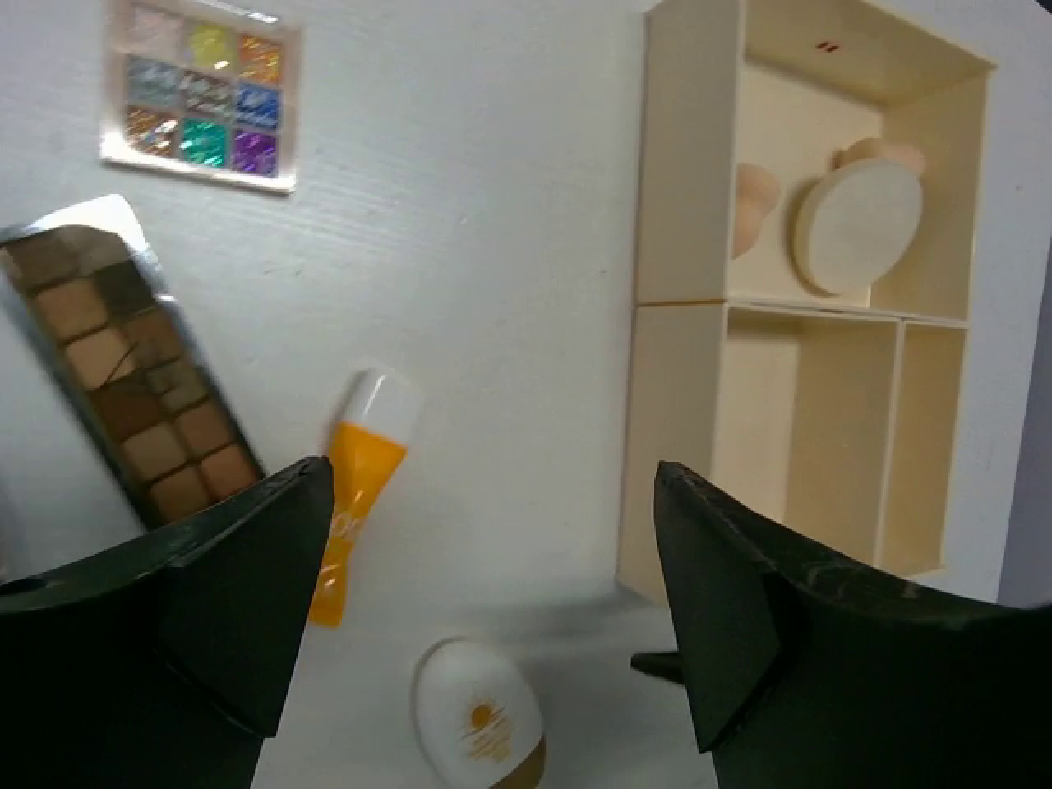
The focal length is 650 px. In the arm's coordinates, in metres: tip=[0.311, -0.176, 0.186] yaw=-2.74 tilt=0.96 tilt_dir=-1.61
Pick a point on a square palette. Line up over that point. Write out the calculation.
Square palette: at (201, 96)
Where the gripper would land: (312, 420)
Gap right in the picture ≈ -0.045 m
Gap up in the picture ≈ 0.133 m
Picture right, in the arm's axes = (cos(yaw), sin(yaw)) = (cos(-2.74), sin(-2.74)) = (-0.920, -0.391)
Picture up, in the arm's axes = (-sin(yaw), cos(yaw)) = (0.391, -0.920)
Move = gap right * picture right + gap up * picture up = -0.045 * (-0.920, -0.391) + 0.133 * (0.391, -0.920) = (0.093, -0.105) m
Goal = tip + move = (0.311, -0.176) + (0.093, -0.105) = (0.404, -0.281) m
Distance to move = sqrt(0.093^2 + (-0.105)^2) = 0.140 m
Already lined up (within 0.02 m)? 0.140 >= 0.02, so no
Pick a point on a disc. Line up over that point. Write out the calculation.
Disc: at (855, 226)
Where the gripper would land: (312, 420)
Gap right in the picture ≈ 0.333 m
Gap up in the picture ≈ 0.116 m
Picture right, in the arm's axes = (cos(yaw), sin(yaw)) = (cos(-2.74), sin(-2.74)) = (-0.920, -0.391)
Picture up, in the arm's axes = (-sin(yaw), cos(yaw)) = (0.391, -0.920)
Move = gap right * picture right + gap up * picture up = 0.333 * (-0.920, -0.391) + 0.116 * (0.391, -0.920) = (-0.261, -0.237) m
Goal = tip + move = (0.311, -0.176) + (-0.261, -0.237) = (0.050, -0.413) m
Distance to move = sqrt((-0.261)^2 + (-0.237)^2) = 0.353 m
Already lined up (within 0.02 m)? 0.353 >= 0.02, so no
